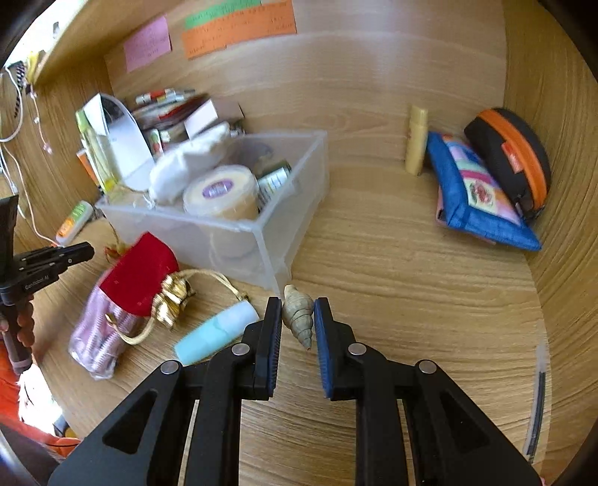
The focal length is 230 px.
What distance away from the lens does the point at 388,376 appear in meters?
0.060

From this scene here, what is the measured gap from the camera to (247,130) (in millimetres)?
367

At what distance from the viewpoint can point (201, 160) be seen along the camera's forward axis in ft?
0.647

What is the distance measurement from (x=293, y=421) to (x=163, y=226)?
0.178 metres

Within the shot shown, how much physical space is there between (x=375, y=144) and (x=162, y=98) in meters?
0.376

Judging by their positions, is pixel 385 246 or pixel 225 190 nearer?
pixel 225 190

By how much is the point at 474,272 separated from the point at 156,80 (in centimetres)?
60.3

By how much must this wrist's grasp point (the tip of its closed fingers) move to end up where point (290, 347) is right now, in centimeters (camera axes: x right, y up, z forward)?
(-0.5, -3.5, 2.5)

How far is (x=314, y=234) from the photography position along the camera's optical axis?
9.16 inches

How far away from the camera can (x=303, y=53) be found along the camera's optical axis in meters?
0.249

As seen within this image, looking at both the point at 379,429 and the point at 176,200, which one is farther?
the point at 176,200

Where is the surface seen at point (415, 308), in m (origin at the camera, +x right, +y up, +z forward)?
(0.096, -0.048, 0.162)

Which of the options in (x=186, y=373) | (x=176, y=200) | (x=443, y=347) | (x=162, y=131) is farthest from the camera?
(x=162, y=131)

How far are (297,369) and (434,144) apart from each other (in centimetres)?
30.2

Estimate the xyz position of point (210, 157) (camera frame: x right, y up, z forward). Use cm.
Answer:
(-8.2, 8.6, 19.8)

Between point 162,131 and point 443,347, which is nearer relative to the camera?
point 443,347

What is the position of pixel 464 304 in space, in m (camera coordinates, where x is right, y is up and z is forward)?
(0.143, -0.048, 0.153)

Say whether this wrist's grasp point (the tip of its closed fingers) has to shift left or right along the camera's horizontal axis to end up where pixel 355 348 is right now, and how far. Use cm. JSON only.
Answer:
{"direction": "right", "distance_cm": 2.1}

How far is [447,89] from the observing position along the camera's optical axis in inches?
8.56

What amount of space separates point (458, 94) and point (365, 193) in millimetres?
222

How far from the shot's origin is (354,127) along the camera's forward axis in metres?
0.317

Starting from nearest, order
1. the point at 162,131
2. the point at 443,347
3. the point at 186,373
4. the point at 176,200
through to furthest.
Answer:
the point at 186,373 < the point at 443,347 < the point at 176,200 < the point at 162,131

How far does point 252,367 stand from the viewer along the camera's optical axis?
0.072m

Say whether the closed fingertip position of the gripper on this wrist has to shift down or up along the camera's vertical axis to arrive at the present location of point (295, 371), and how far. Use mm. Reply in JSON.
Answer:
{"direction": "down", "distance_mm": 48}

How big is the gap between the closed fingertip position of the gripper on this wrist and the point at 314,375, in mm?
51

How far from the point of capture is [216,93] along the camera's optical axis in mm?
325

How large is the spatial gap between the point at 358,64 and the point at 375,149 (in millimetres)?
141
